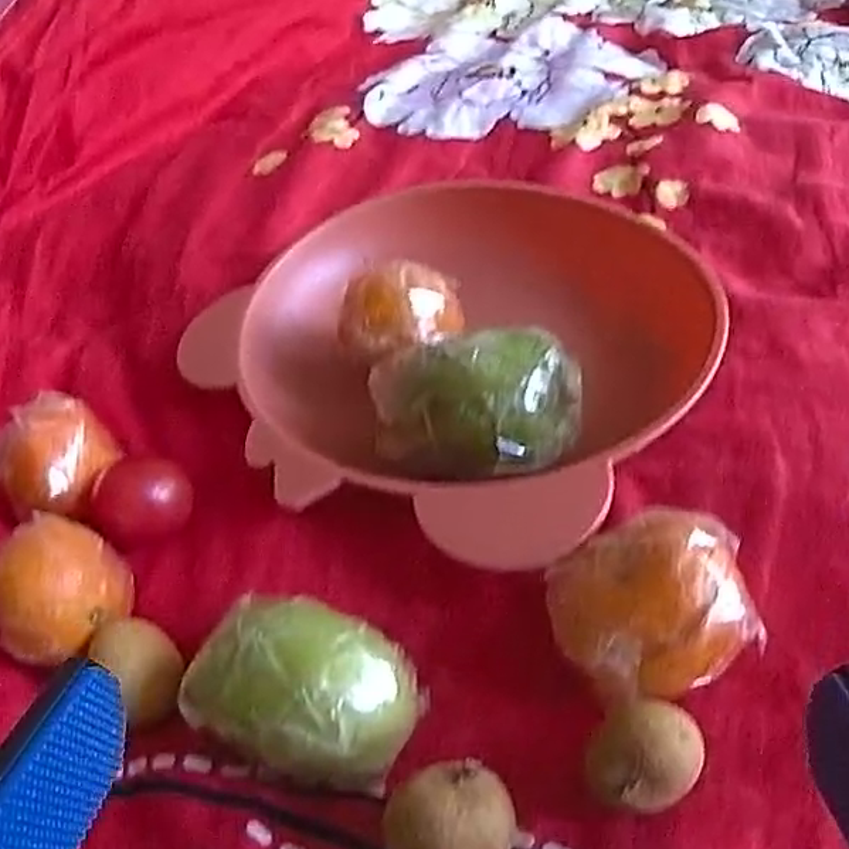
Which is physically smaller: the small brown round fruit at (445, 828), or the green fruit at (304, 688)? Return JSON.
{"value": "small brown round fruit"}
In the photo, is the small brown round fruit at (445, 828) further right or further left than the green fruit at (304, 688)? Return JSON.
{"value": "right"}
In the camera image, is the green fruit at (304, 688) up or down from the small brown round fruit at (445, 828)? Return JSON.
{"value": "up"}
